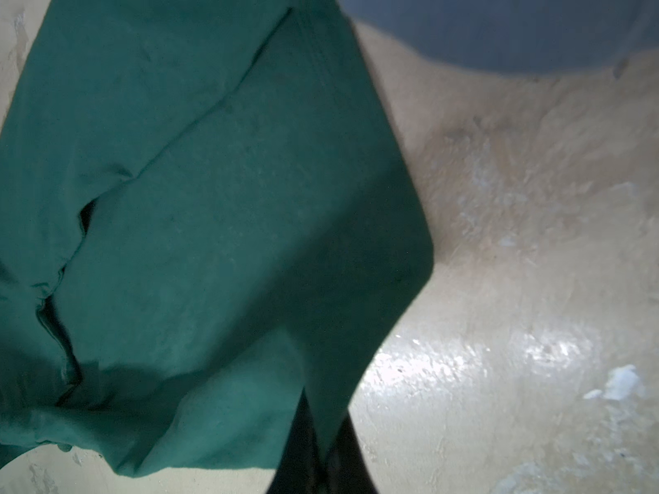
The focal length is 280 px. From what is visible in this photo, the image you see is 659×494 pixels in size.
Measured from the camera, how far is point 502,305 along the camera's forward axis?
13.0 cm

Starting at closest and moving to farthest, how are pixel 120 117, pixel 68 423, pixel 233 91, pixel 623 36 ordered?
pixel 623 36 < pixel 233 91 < pixel 120 117 < pixel 68 423

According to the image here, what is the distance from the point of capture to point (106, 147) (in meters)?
0.188

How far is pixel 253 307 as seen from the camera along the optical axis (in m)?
0.174

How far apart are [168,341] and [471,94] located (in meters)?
0.245

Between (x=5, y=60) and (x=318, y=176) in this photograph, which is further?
(x=5, y=60)

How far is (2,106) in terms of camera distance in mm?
256

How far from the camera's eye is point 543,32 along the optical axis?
108mm

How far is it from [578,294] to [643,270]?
0.021 metres

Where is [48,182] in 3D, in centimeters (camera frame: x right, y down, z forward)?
(-23.9, -5.1, 22.7)

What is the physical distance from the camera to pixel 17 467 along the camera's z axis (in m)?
0.416

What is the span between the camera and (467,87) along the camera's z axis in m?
0.120

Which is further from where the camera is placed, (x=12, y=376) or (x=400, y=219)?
(x=12, y=376)

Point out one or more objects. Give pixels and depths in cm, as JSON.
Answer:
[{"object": "table", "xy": [545, 350], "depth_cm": 12.7}]

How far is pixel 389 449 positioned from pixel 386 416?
0.020 metres

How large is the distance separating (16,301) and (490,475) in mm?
457

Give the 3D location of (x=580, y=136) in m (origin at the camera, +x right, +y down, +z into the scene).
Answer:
(0.096, -0.040, 0.109)

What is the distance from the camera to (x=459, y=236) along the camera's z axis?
131mm
